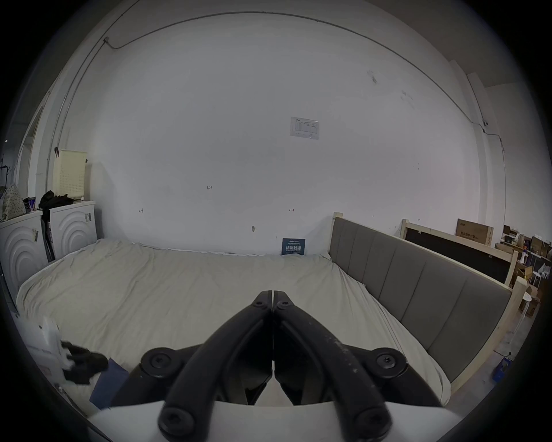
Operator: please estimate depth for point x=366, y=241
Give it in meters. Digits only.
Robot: 0.719
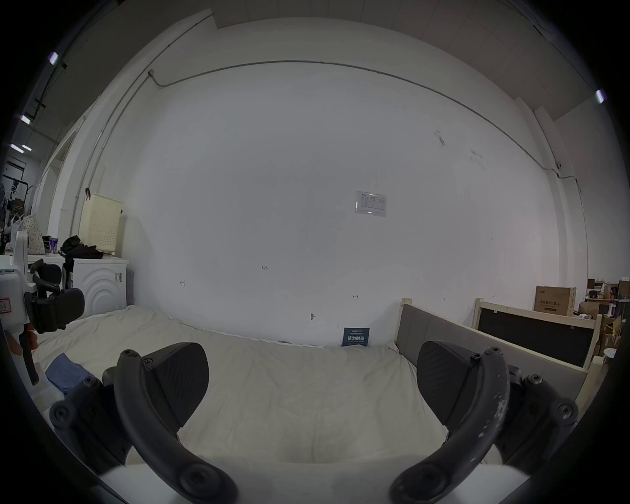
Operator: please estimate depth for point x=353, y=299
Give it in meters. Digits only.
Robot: 1.179
